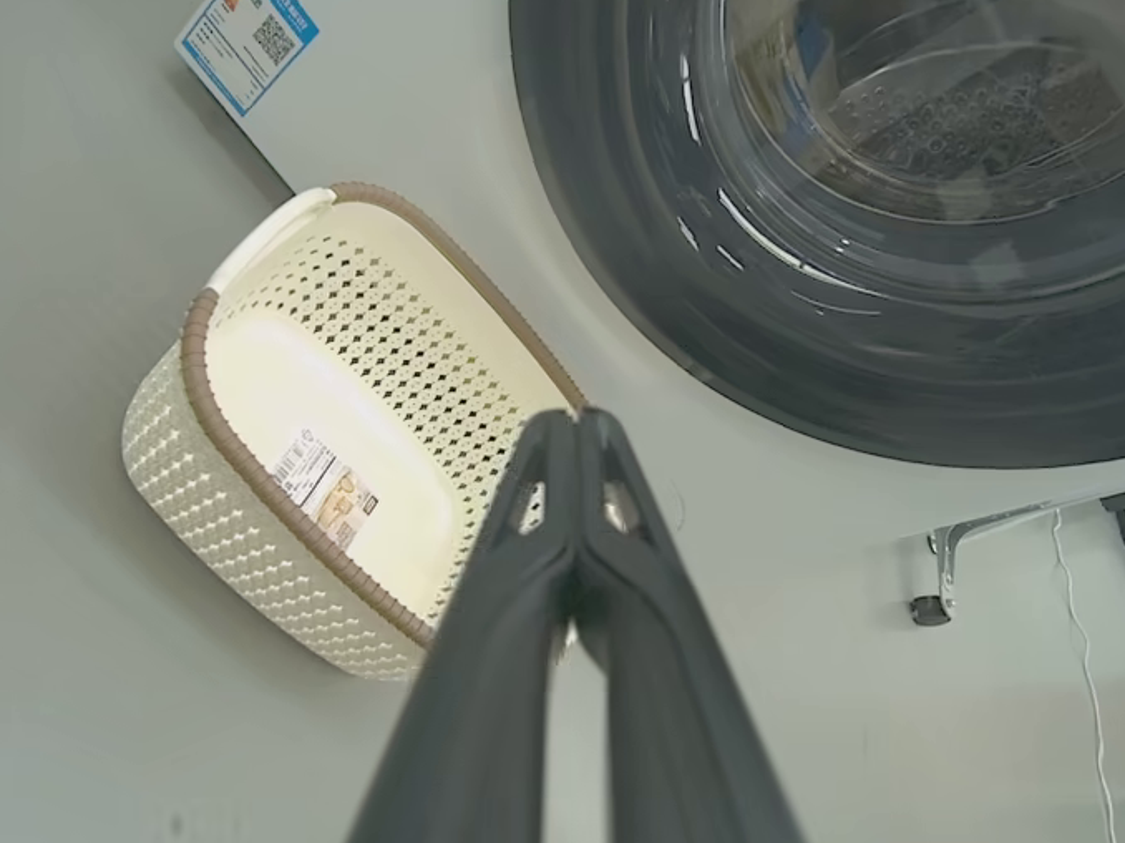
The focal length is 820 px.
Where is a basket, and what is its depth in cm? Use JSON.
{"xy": [339, 419], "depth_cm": 59.7}
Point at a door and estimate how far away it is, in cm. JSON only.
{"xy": [1069, 87], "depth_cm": 43.2}
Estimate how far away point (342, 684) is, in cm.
52.0
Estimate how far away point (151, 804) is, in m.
0.41
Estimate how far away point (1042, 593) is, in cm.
201.8
